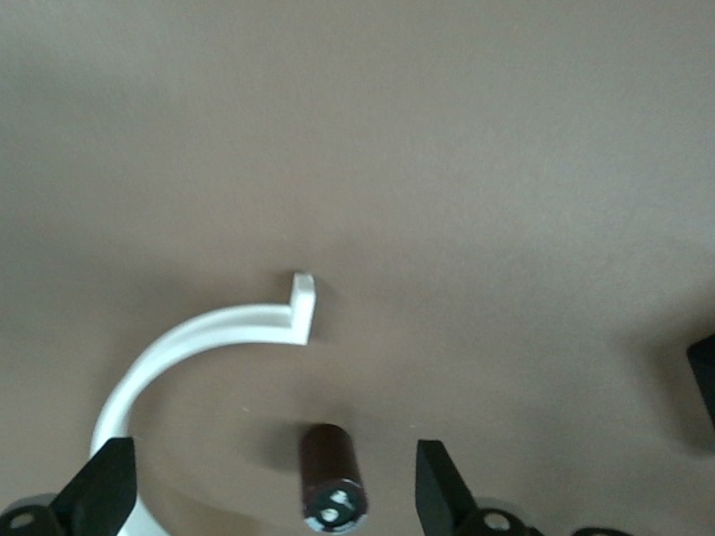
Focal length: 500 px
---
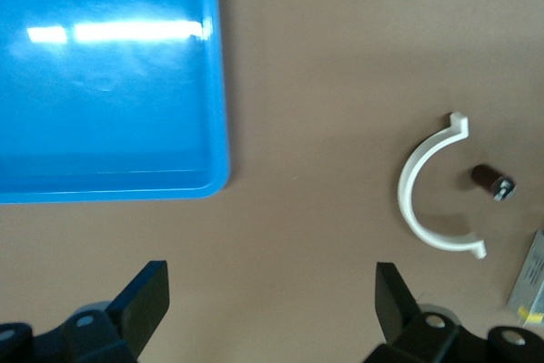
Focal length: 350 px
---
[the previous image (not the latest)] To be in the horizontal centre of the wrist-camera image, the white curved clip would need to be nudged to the right.
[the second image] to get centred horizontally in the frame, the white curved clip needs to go left.
